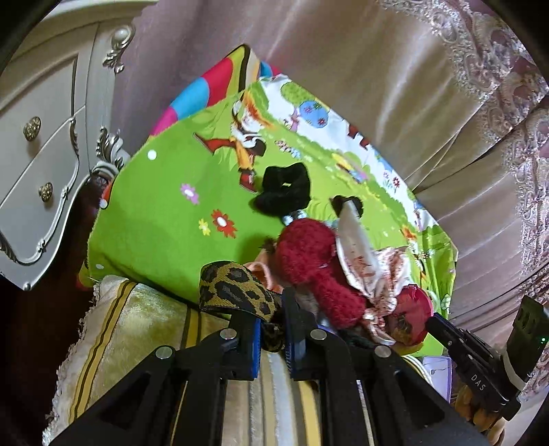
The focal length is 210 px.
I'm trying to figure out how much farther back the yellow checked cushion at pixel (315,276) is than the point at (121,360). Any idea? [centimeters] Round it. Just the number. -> yellow checked cushion not found
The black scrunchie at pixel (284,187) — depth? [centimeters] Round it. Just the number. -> 26
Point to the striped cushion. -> (137,343)
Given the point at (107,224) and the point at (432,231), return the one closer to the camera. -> point at (107,224)
